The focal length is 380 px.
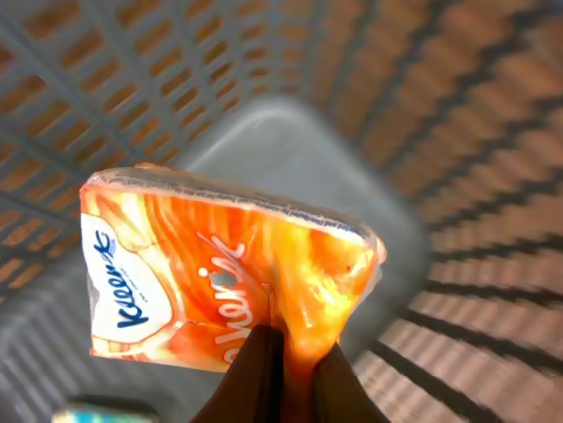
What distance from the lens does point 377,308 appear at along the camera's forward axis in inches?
12.76

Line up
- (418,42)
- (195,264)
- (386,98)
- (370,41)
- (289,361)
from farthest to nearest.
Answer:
(386,98)
(370,41)
(418,42)
(195,264)
(289,361)

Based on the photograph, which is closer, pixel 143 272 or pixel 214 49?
pixel 143 272

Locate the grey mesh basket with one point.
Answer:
(479, 140)

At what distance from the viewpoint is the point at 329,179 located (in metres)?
0.347

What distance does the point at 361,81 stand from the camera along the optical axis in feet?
0.880

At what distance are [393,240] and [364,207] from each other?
3.9 centimetres

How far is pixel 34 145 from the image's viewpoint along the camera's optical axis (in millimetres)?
219

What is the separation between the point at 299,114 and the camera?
35.2cm

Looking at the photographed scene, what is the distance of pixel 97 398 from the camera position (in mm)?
307

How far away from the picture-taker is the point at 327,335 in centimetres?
7.8

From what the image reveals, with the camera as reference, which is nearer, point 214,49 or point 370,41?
point 370,41

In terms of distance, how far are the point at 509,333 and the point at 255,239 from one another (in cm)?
16.9

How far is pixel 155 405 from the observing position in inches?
12.08

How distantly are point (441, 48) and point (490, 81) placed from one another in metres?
0.030

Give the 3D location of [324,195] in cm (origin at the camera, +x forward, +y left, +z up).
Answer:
(34.4, -3.9, 1.4)

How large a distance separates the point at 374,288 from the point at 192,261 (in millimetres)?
257

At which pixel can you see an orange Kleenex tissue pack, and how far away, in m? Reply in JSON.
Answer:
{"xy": [219, 276], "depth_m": 0.099}

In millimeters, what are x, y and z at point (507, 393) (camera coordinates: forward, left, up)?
(161, -98, -79)
